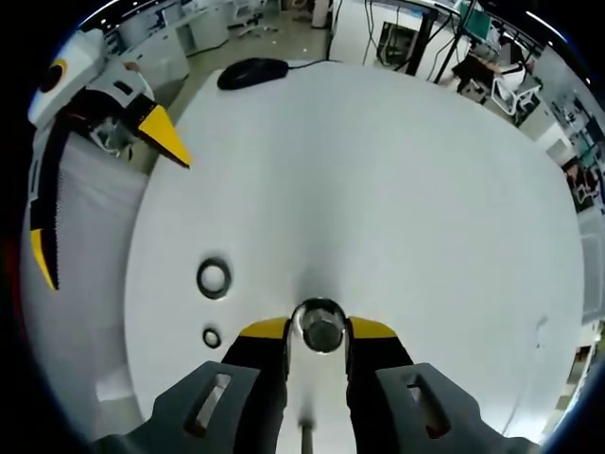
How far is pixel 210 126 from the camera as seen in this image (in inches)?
8.25

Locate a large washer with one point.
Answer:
(321,309)

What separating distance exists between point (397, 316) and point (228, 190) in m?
0.191

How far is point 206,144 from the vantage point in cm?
20.0

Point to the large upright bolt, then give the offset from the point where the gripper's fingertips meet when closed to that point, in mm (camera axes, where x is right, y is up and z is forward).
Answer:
(323, 336), offset (2, 15, -46)

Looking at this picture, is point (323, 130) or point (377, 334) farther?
point (323, 130)

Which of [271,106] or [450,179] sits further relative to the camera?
[271,106]

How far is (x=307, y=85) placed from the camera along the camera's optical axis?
0.231 metres

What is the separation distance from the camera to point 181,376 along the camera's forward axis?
0.407 ft

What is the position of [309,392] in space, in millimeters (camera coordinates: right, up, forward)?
(-1, -133, 126)

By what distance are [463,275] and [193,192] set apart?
0.946ft

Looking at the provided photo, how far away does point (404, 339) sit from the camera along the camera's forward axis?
0.456 feet

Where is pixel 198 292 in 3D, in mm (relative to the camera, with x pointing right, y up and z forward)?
(-99, -55, 151)

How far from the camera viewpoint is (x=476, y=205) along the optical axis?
0.579 ft

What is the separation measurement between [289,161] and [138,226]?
0.632 feet

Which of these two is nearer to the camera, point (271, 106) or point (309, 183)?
point (309, 183)

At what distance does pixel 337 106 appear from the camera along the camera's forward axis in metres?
0.215

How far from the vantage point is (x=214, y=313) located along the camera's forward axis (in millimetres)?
146

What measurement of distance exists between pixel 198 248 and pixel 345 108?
0.229 metres
